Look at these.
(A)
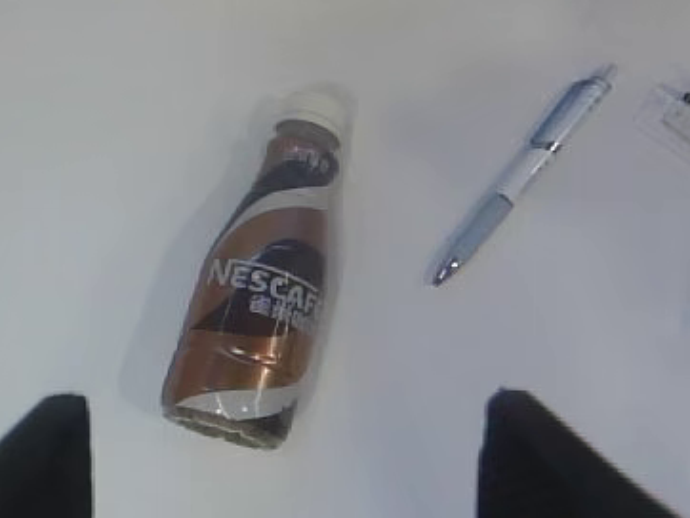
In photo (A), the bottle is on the left.
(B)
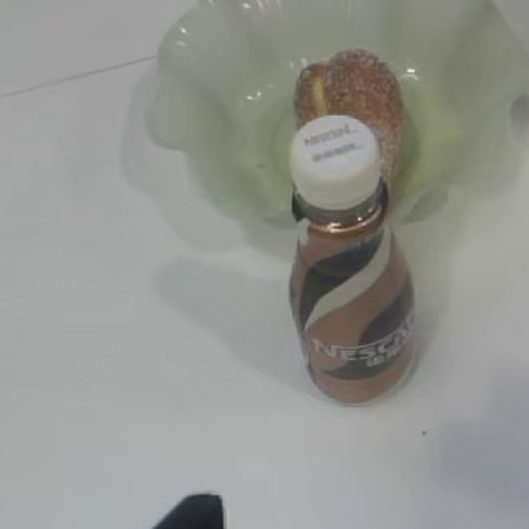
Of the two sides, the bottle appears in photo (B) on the right.
